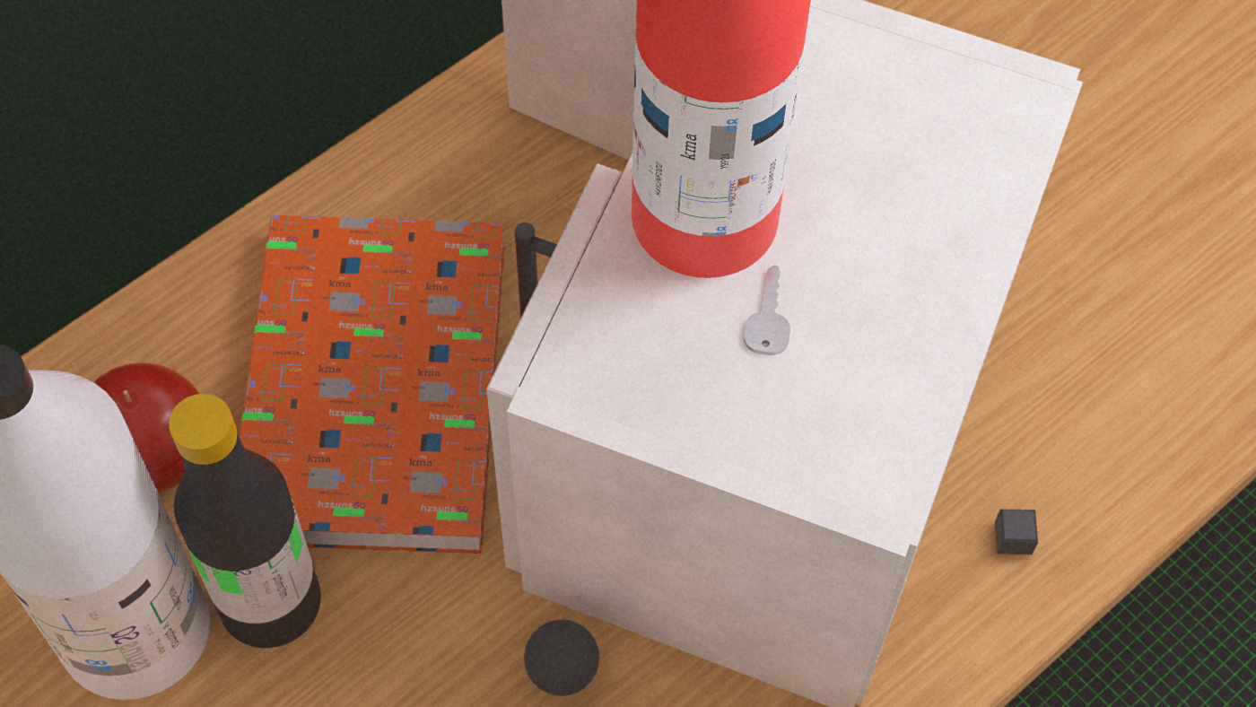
[request] Camera distance of pixel (73, 557)? Use cm. Reply in plain English.
[reply] Close to 96.8 centimeters.
[request] distance from camera to the book at (378, 378)? Use cm. Reply in plain English.
[reply] Roughly 121.4 centimeters.
[request] How far is it from the cube at (1016, 531) over to the book at (378, 378)? Use cm. Reply in plain English.
[reply] Somewhere around 39.1 centimeters.
[request] Tell me how far it is between pixel (73, 557) and the bottle at (241, 528). Use cm. Reply in plain English.
[reply] Roughly 9.2 centimeters in a straight line.
[request] camera to the ball at (562, 658) distance pls
Use cm. Reply in plain English.
[reply] Roughly 111.3 centimeters from the viewpoint.
[request] Depth estimate for the cube at (1016, 531), please. Use cm. Reply in plain English.
[reply] Close to 117.5 centimeters.
[request] Of the two, pixel (820, 257) and pixel (353, 352), which is closest to the camera? Reply in plain English.
[reply] Looks like pixel (820, 257).
